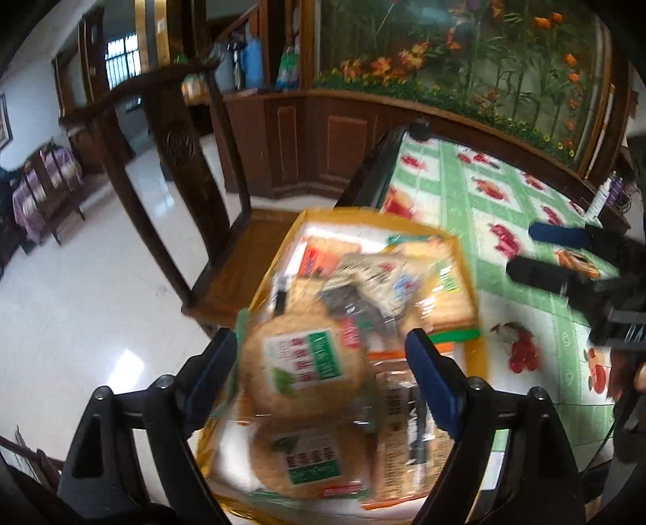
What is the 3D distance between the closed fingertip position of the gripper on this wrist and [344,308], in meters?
0.041

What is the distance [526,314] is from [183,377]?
355 millimetres

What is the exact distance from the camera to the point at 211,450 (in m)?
0.135

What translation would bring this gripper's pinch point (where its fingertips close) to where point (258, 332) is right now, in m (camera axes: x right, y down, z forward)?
(-0.039, 0.007, 0.019)

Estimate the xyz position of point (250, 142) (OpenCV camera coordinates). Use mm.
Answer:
(-420, -744, 1318)

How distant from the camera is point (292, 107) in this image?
1184 millimetres

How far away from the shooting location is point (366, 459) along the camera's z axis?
121 millimetres

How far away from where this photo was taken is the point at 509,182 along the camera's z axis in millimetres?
474

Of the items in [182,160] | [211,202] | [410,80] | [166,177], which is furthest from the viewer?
[166,177]

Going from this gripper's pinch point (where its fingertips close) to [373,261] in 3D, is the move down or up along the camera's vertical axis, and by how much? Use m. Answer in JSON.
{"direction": "up", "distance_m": 0.039}

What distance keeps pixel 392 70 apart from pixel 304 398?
1.413 m

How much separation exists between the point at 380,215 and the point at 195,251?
1324 mm

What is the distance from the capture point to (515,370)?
19.1 cm

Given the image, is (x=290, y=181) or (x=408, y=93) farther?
(x=290, y=181)

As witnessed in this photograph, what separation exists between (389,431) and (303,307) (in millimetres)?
110

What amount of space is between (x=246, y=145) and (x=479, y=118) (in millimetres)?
1359

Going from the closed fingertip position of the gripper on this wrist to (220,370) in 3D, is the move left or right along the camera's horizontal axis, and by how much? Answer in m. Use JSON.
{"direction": "left", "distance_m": 0.039}

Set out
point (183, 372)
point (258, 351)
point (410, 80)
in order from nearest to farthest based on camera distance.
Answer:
point (183, 372), point (258, 351), point (410, 80)

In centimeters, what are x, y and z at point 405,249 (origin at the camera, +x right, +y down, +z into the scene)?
(7.3, -1.5, 20.5)

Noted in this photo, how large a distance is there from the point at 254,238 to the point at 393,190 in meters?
0.436

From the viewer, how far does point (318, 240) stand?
0.857 ft

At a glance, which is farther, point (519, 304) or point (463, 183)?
point (463, 183)

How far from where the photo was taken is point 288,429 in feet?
0.400

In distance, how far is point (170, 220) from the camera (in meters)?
1.521

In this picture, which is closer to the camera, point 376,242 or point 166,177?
point 376,242

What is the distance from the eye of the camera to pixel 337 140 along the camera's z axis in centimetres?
131.9

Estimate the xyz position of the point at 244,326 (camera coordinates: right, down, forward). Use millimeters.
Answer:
(-53, 41, 165)
